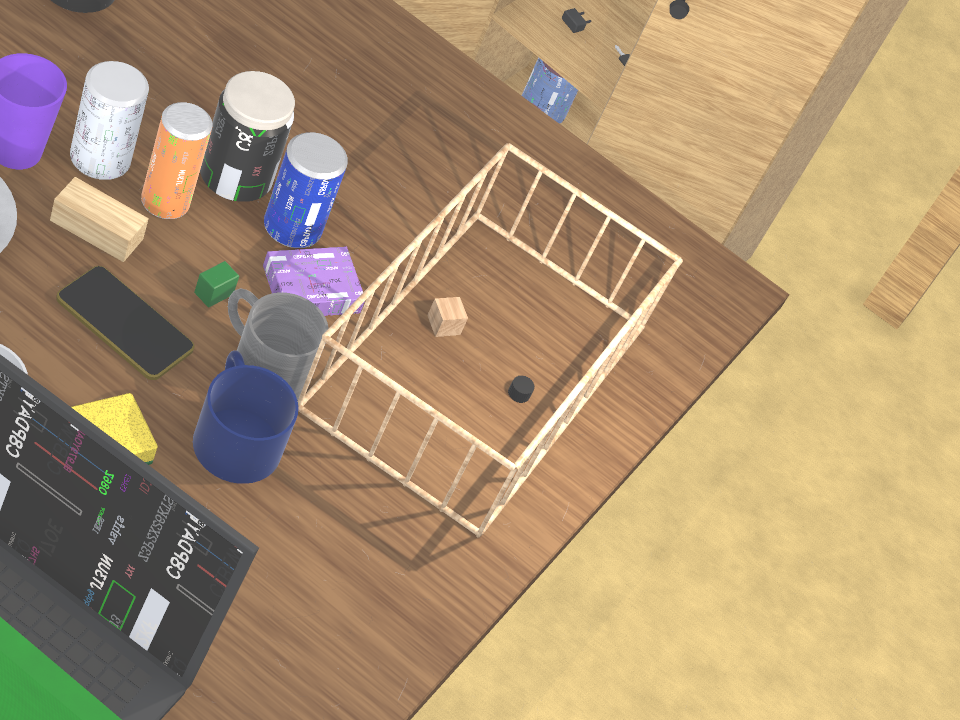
1. Along the viewing direction, how far away is the spot at pixel (269, 371)?
[A] 6.7 ft [B] 10.4 ft
A
2. Farther one, the box located at (315, 277) or the spot at pixel (155, 596)?
[A] the box located at (315, 277) [B] the spot at pixel (155, 596)
A
3. How far apart are the box located at (315, 277) and the spot at pixel (87, 644) in real space, point to point?
[A] 2.8 ft [B] 4.6 ft [C] 1.0 ft [D] 1.7 ft
D
4. What distance separates the block located at (447, 316) from the camera?
[A] 4.8 ft [B] 7.3 ft
B
5. For the log: distance between the mug located at (244, 422) and the cup located at (27, 107)?
[A] 0.6 ft [B] 1.3 ft
B
6. Compute the depth of the cup located at (27, 107) in camera coordinates.
[A] 7.0 ft [B] 13.4 ft
A
